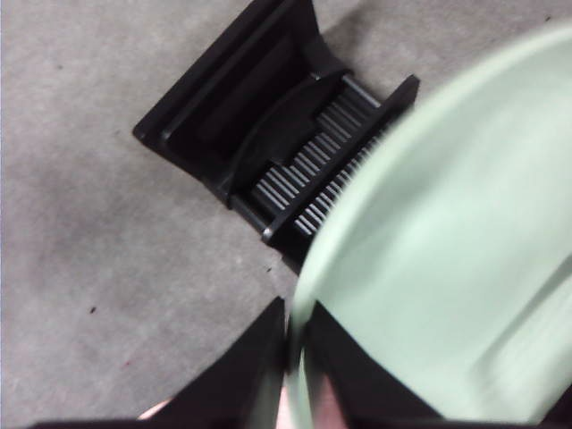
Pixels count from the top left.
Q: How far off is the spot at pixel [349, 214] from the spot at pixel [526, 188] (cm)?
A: 8.6 cm
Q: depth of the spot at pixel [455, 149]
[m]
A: 0.135 m
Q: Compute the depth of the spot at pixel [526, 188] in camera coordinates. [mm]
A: 158 mm
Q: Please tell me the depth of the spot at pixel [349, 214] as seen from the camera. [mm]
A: 116 mm
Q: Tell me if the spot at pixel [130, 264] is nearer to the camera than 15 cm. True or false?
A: false
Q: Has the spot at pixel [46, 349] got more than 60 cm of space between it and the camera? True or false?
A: false
